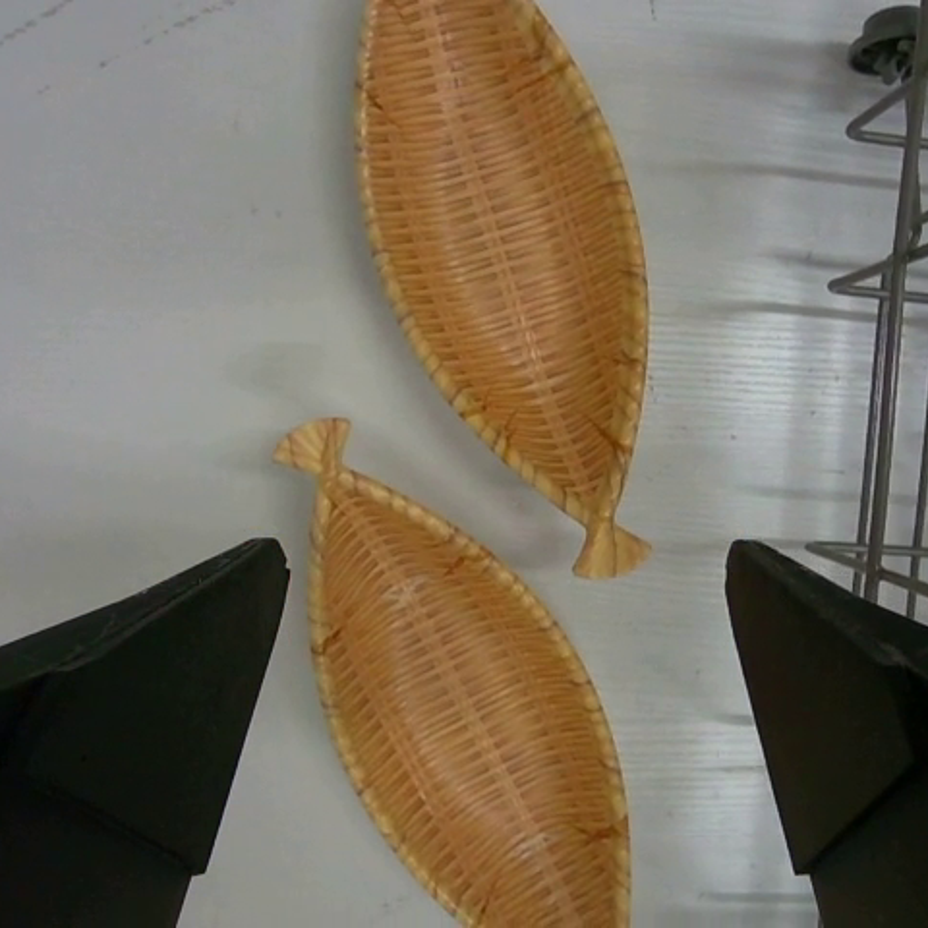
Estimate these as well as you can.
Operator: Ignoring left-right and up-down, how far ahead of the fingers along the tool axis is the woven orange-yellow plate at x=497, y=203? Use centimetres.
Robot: 21.3
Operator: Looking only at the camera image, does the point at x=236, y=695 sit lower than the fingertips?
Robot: yes
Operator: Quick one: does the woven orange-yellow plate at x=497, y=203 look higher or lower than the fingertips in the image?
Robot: higher
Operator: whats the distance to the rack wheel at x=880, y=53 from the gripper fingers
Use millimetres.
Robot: 304
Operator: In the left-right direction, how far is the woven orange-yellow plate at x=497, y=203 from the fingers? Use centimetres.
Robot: 1.3 left
